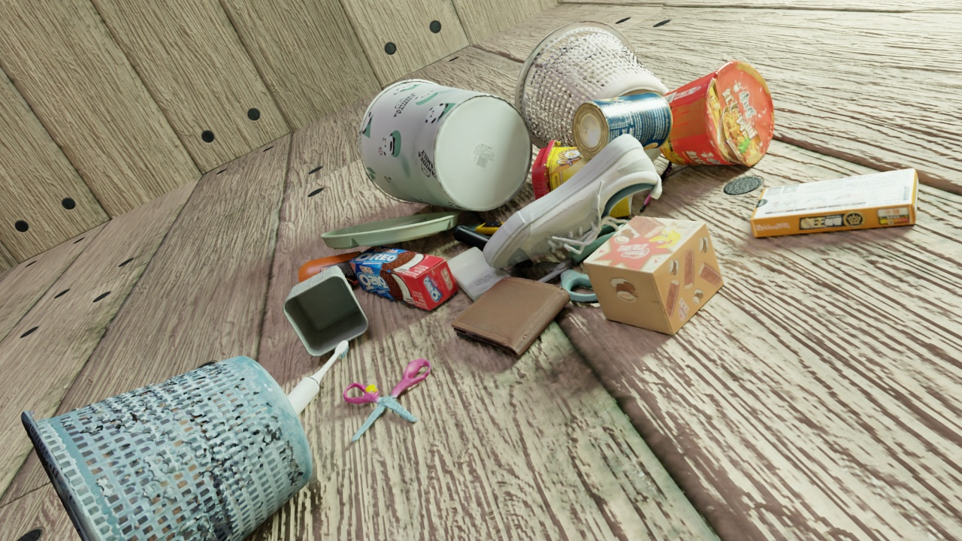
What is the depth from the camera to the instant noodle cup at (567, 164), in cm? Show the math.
Opposite edges: (531, 172), (630, 196)
Real span parallel to the image plane ≈ 14.1 cm
Apparent span = √((630 − 531)² + (196 − 172)²) = 102 px
Focal length ≈ 690 px
Depth = focal length × real span / apparent span = 690 × 14.1 / 102 = 95.4 cm
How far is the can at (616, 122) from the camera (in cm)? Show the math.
Opposite edges: (572, 133), (671, 116)
Real span parallel to the image plane ≈ 13.2 cm
Apparent span = √((671 − 572)² + (133 − 116)²) = 100 px
Depth = focal length × real span / apparent span = 690 × 13.2 / 100 = 91.1 cm
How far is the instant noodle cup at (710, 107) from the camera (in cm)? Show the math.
Opposite edges: (671, 113), (773, 113)
Real span parallel to the image plane ≈ 14.0 cm
Apparent span = 773 − 671 = 102 px
Depth = focal length × real span / apparent span = 690 × 14.0 / 102 = 94.7 cm
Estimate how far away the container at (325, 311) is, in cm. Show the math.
Opposite edges: (298, 282), (334, 349)
Real span parallel to the image plane ≈ 10.6 cm
Apparent span = √((334 − 298)² + (349 − 282)²) = 76 px
Depth = focal length × real span / apparent span = 690 × 10.6 / 76 = 96.2 cm
